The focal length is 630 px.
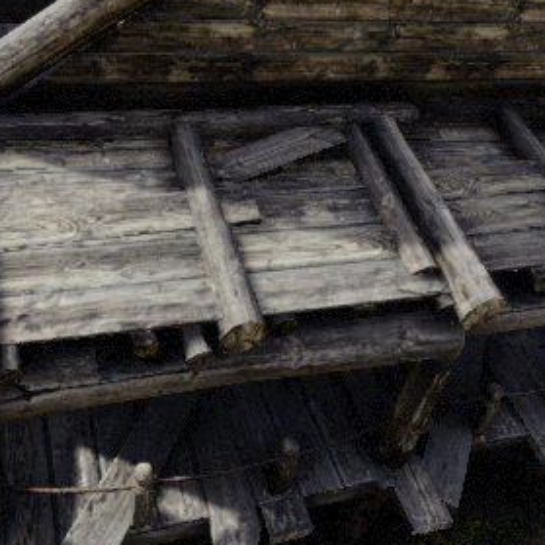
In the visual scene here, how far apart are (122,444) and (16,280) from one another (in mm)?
2855

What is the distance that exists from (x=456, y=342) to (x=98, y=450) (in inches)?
154

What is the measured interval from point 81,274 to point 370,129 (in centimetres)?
362

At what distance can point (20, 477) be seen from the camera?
6.45 metres

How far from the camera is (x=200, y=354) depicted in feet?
16.7

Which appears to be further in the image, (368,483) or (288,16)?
(368,483)

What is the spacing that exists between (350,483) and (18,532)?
3.59 meters

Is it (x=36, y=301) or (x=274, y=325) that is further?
(x=274, y=325)

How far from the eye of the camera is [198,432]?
24.0 feet

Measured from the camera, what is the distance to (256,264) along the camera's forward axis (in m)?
5.62

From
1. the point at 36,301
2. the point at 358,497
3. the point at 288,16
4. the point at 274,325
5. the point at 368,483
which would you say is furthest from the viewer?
the point at 358,497

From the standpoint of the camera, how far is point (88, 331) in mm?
4806

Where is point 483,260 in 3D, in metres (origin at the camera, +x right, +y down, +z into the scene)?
(2.00, -0.15, 6.49)

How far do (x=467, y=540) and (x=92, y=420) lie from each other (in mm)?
5253

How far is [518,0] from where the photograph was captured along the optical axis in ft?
22.7

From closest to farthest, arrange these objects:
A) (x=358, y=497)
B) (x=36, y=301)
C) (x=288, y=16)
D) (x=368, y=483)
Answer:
1. (x=36, y=301)
2. (x=288, y=16)
3. (x=368, y=483)
4. (x=358, y=497)

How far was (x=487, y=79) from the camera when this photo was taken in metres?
7.61

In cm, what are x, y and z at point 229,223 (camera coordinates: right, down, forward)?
(-43, -46, 572)

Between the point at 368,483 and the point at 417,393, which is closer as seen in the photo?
the point at 417,393

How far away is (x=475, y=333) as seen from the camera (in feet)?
21.8

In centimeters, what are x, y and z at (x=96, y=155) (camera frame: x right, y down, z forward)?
(-171, -114, 577)

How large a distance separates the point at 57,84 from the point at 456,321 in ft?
14.5

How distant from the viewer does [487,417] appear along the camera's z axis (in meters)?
8.02
